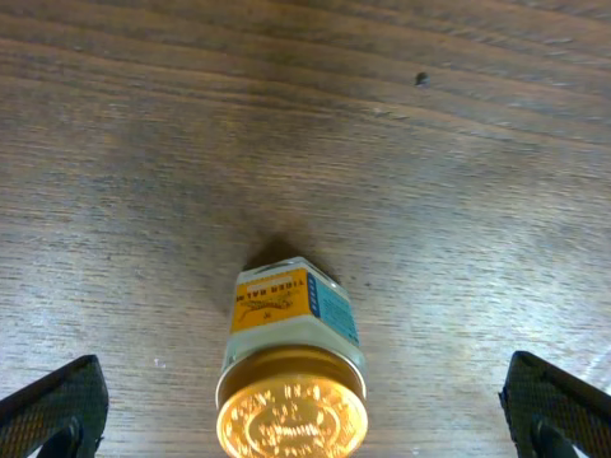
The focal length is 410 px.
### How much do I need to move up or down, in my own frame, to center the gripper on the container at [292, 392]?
0.5 centimeters down

